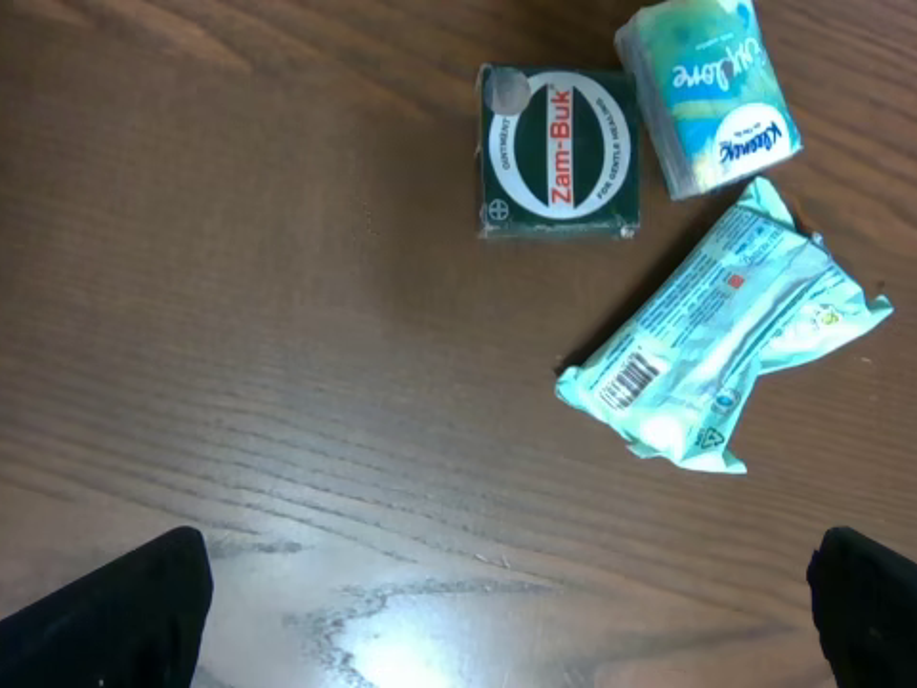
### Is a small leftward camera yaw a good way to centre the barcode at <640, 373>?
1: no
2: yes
1

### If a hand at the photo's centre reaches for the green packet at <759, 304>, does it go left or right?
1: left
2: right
2

